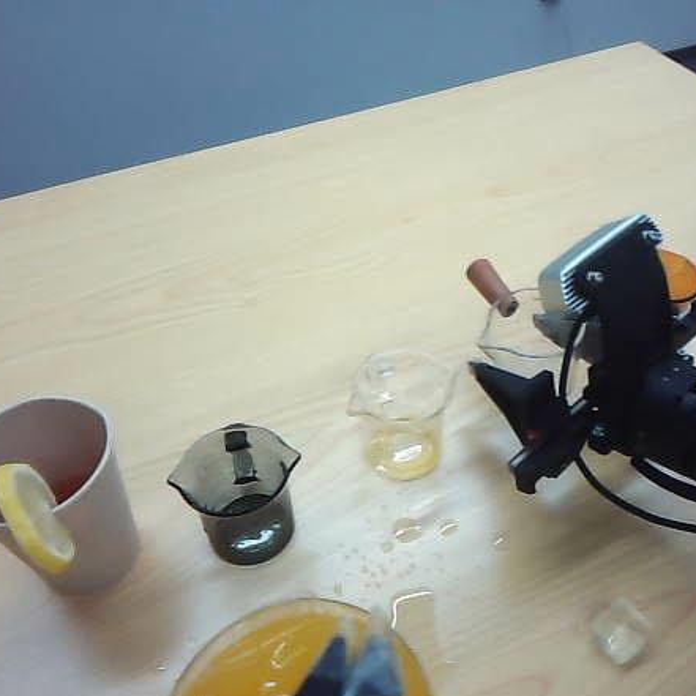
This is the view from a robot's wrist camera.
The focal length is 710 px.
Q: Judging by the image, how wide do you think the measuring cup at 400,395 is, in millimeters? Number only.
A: 64
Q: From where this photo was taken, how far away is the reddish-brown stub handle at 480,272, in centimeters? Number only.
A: 49.6
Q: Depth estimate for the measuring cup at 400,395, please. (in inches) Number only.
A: 19.7
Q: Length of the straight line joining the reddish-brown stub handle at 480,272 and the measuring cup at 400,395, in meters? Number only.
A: 0.102
